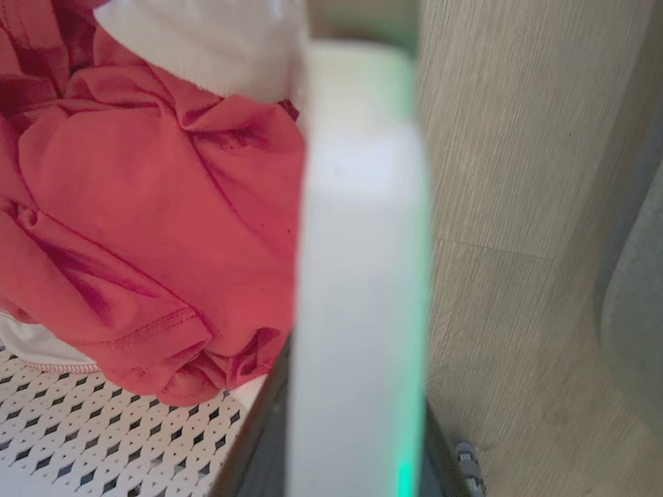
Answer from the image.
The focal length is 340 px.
The surface at (640, 478) is farther from the camera than the surface at (577, 166) by 3.4 in.
Relative to the camera, the surface at (630, 128) sits at a depth of 12.0 in.
The distance from the camera to the surface at (578, 277) comes out to 13.8 in.
The surface at (450, 221) sits 14.1 in from the camera.
The surface at (548, 90) is at a depth of 12.3 in.
The surface at (443, 375) lies at roughly 15.7 in from the camera.
